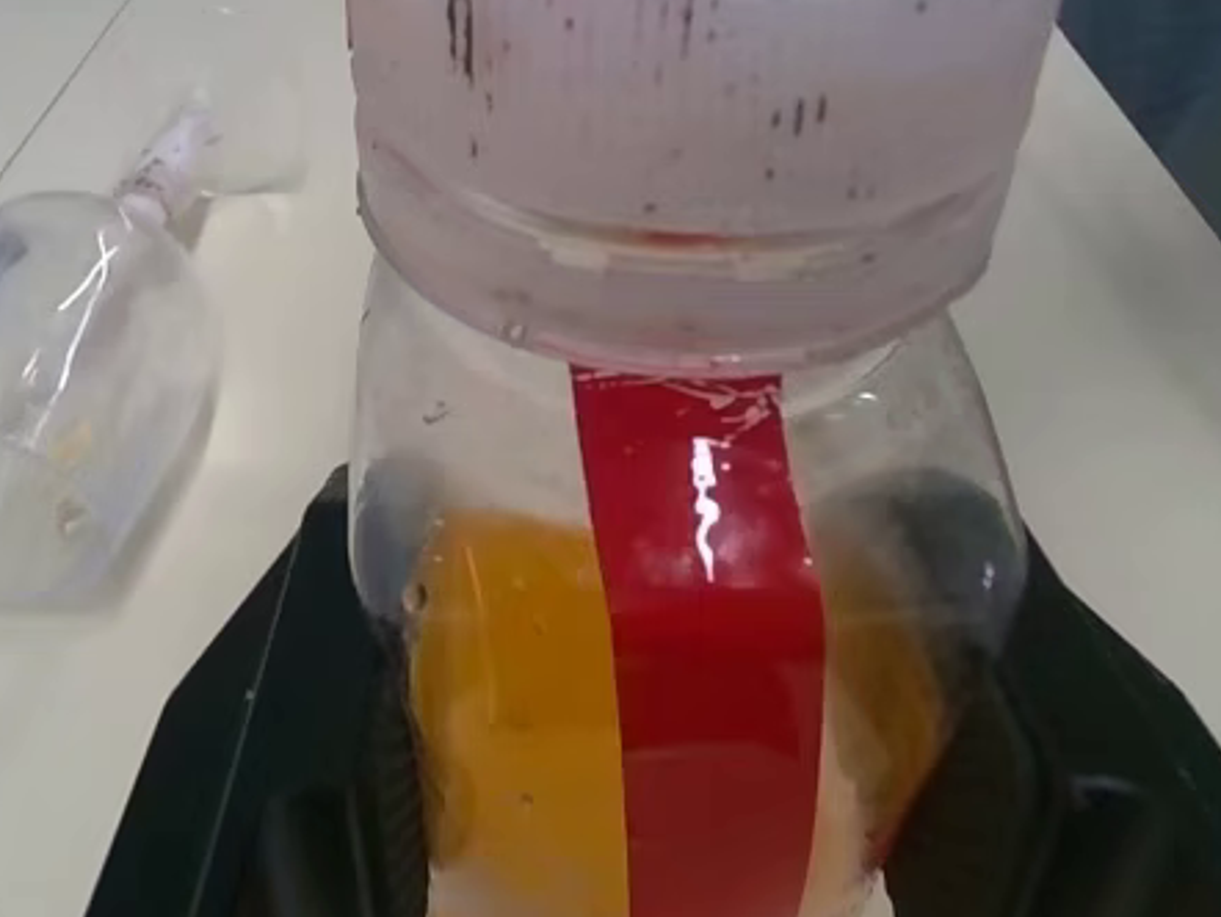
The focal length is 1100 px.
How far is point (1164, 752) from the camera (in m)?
0.062
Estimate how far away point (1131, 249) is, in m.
0.304
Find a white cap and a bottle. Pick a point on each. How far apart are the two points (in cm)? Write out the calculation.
White cap: pixel (694, 109), depth ~ 5.3 cm
Bottle: pixel (628, 755), depth ~ 6.1 cm
Difference in the image plane ~ 3.4 cm
Depth difference = 6.1 - 5.3 = 0.8 cm
Distance = sqrt(difference in the image plane**2 + depth difference**2) = sqrt(3.4**2 + 0.8**2) = 3.5 cm
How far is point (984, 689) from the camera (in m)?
0.064
